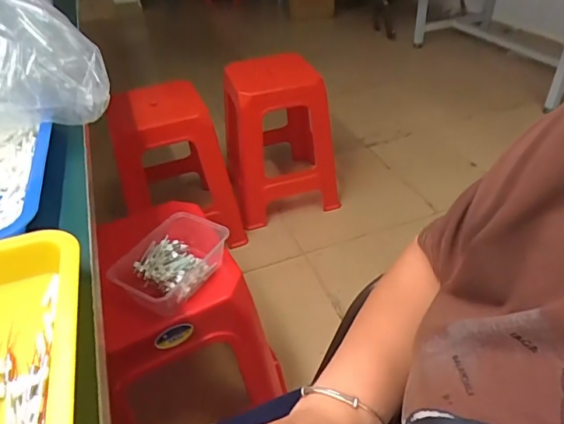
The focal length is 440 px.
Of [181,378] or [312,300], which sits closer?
[181,378]

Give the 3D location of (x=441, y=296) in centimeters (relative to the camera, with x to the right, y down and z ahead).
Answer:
(11.1, 5.9, 30.5)

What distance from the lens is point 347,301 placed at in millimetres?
1213

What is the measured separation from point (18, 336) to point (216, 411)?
0.78m

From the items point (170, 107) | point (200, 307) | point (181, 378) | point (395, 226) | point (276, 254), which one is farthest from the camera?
point (395, 226)

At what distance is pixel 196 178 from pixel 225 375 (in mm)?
757

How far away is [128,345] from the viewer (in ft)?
2.05

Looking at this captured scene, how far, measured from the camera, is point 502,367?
0.23 m

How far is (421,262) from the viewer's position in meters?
0.40

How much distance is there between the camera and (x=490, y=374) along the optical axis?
9.12 inches

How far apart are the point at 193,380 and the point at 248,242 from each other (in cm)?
55.2

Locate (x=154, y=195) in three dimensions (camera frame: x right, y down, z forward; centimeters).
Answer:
(-46.9, -6.2, 161.7)

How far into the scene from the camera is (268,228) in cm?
142.5

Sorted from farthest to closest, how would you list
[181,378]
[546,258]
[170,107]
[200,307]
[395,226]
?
[395,226]
[170,107]
[181,378]
[200,307]
[546,258]

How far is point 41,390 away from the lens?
0.27 meters

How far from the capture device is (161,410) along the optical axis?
0.93 m

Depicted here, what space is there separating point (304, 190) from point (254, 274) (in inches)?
13.24

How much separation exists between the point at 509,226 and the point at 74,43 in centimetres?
62.8

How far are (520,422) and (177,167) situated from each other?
139.9cm

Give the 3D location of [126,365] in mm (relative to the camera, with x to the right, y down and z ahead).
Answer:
(-224, 222, 634)

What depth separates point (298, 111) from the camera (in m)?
1.35

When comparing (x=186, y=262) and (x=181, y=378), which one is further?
(x=181, y=378)

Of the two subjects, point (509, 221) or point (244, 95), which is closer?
point (509, 221)
